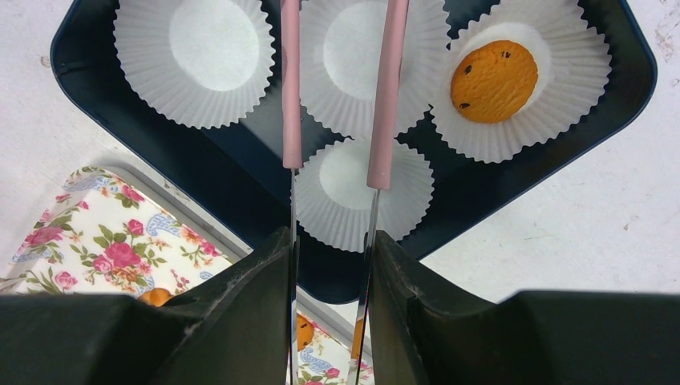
[request] Relative to the TCP, is the orange round @ x=494, y=79 off to the right?
A. Yes
B. No
[reply] A
[request] how much further forward from the fingertips to the orange round @ x=494, y=79
A. 36 mm
B. 77 mm
[reply] B
